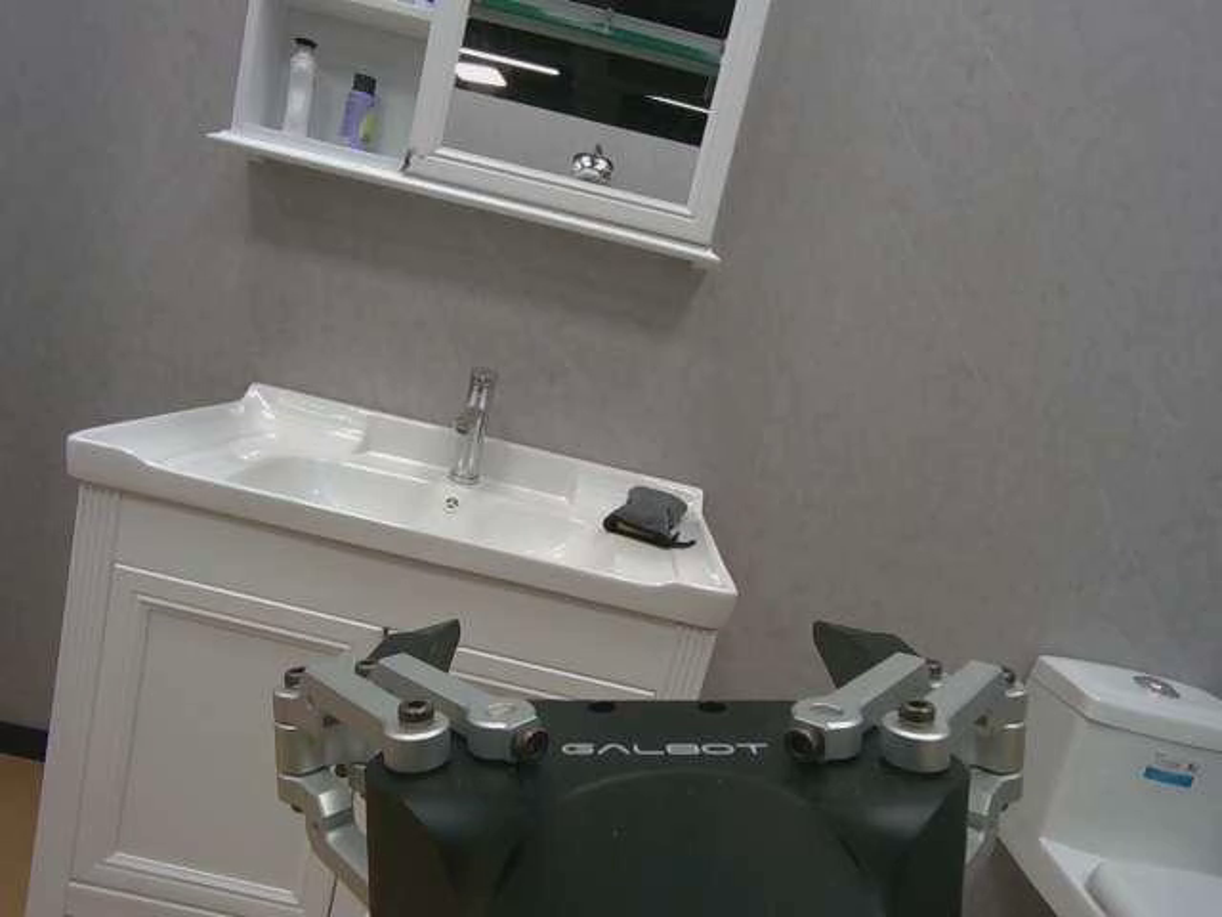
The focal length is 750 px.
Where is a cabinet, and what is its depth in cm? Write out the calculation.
Position in the image: (436, 96)
Edges: (246, 35), (738, 133)
Size in the image = √((738 − 246)² + (133 − 35)²) = 502 px
Physical size ≈ 76.2 cm
Distance = focal length × physical size ÷ size in the image = 750 × 76.2 ÷ 502 = 113.8 cm
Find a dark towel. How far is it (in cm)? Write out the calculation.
Position in the image: (650, 512)
Edges: (620, 506), (690, 528)
Size in the image = √((690 − 620)² + (528 − 506)²) = 73 px
Physical size ≈ 12.1 cm
Distance = focal length × physical size ÷ size in the image = 750 × 12.1 ÷ 73 = 124.3 cm
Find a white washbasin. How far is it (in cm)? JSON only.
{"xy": [174, 457], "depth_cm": 94.4}
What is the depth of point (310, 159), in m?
1.122
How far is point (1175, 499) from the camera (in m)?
1.291
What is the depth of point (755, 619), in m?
1.364
